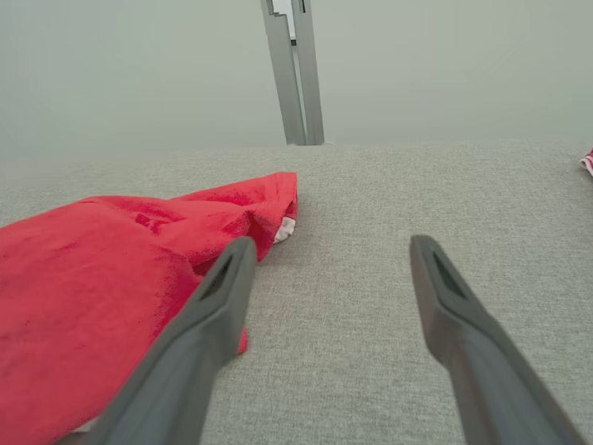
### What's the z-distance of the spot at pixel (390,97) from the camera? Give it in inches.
about 26.3 inches

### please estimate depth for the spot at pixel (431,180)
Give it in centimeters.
about 33.2 centimeters

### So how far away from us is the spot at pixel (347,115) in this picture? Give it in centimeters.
about 70.6 centimeters

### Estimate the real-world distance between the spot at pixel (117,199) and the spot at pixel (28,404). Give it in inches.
about 5.6 inches

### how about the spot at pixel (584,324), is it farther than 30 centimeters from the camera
no

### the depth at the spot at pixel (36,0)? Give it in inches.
about 27.7 inches

